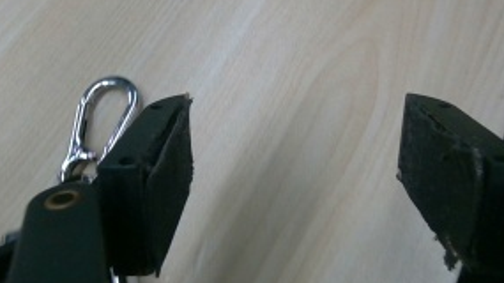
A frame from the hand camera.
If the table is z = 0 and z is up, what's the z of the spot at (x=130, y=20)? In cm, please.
0.0 cm.

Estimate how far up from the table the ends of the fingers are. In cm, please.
3.3 cm.

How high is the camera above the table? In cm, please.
14.1 cm.

